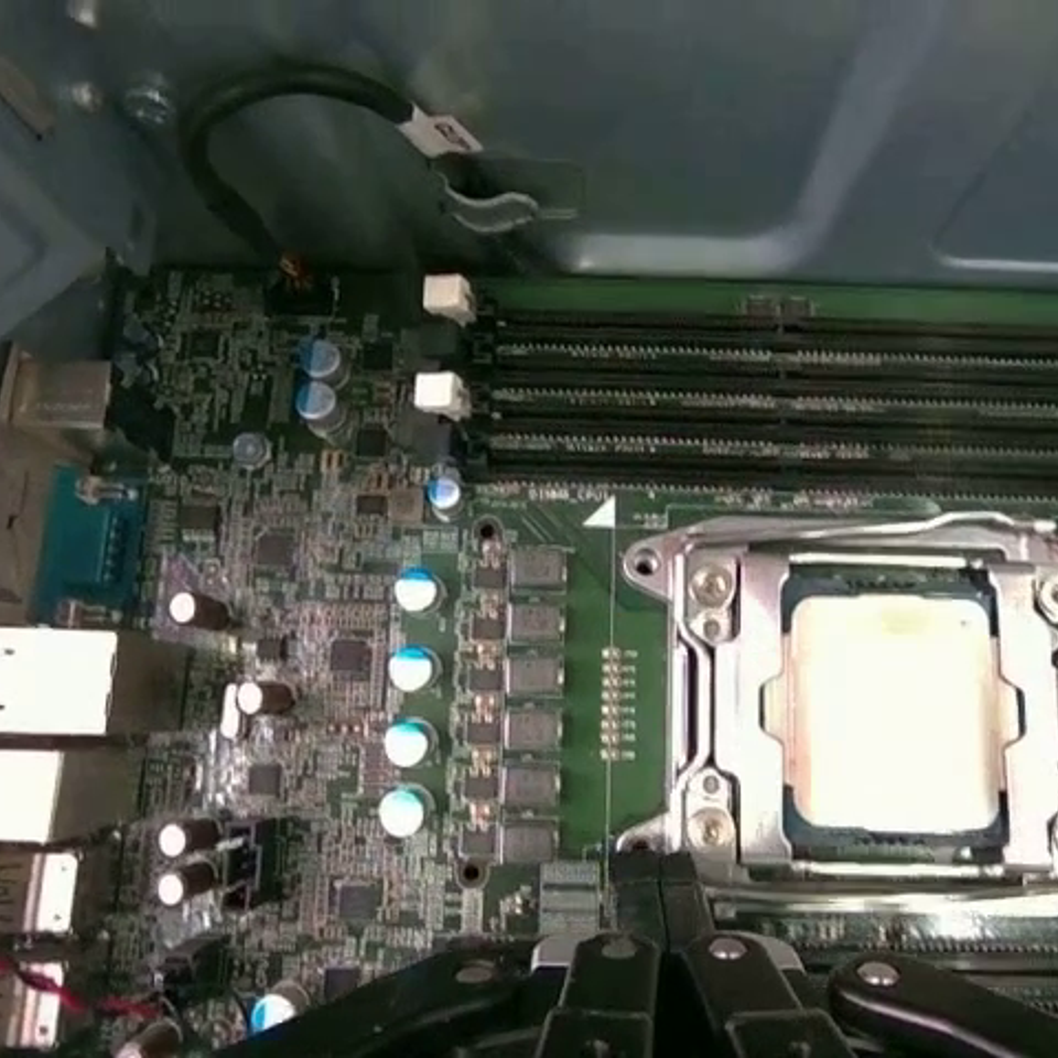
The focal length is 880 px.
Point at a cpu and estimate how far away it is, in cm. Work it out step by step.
Position in the image: (889, 704)
Endpoints: (884, 594), (884, 832)
Span in the image = 832 - 594 = 238 px
Real span ≈ 4.4 cm
Distance from the camera = focal length × real span / span in the image = 880 × 4.4 / 238 = 16.3 cm
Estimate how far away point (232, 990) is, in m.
0.160
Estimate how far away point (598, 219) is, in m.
0.177
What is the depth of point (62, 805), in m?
0.142
